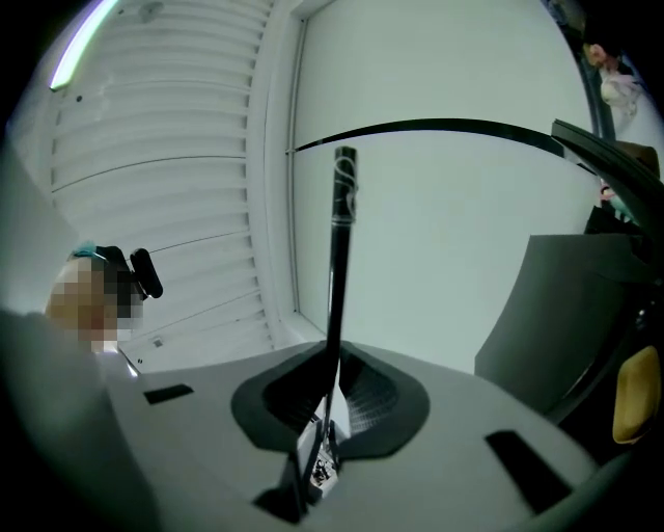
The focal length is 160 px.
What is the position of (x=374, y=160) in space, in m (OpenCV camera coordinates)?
(0.224, -0.591, 0.781)

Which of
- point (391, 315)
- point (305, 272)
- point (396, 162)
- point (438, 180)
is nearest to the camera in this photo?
point (438, 180)

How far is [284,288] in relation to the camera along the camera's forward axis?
1.720 meters

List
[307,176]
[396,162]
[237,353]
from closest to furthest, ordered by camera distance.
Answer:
1. [396,162]
2. [307,176]
3. [237,353]

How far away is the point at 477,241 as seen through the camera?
54.9 centimetres

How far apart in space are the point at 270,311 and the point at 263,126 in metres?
1.987

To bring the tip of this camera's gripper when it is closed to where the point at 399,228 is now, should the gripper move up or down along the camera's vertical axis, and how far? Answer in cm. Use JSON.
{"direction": "up", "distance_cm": 25.1}

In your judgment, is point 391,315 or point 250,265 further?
point 250,265

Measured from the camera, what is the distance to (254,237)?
1519 millimetres

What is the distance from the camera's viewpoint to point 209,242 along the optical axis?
1.241 meters

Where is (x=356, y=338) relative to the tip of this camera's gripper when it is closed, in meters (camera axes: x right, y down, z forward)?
(0.194, 0.577, 1.163)

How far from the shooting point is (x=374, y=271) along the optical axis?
98.4 centimetres

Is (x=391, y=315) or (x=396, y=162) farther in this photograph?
(x=391, y=315)

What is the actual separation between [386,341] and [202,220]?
6.018 ft

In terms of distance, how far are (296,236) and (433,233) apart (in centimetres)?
118.3

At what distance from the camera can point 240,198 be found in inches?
52.67

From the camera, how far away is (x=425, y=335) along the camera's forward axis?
82.3 centimetres

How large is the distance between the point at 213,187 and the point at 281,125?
2.699 ft

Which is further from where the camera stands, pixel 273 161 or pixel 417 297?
pixel 273 161

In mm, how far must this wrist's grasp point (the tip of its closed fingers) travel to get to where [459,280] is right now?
813

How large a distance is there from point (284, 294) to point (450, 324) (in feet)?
5.215

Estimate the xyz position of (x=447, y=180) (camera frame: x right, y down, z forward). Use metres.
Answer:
(0.513, -0.384, 0.571)

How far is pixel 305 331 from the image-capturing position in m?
1.655

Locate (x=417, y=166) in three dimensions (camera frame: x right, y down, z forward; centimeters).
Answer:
(40.5, -47.9, 64.2)

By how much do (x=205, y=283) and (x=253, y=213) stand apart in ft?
2.793

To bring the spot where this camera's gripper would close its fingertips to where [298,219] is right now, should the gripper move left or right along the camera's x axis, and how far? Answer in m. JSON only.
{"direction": "left", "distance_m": 0.330}

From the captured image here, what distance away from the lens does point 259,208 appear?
4.508ft
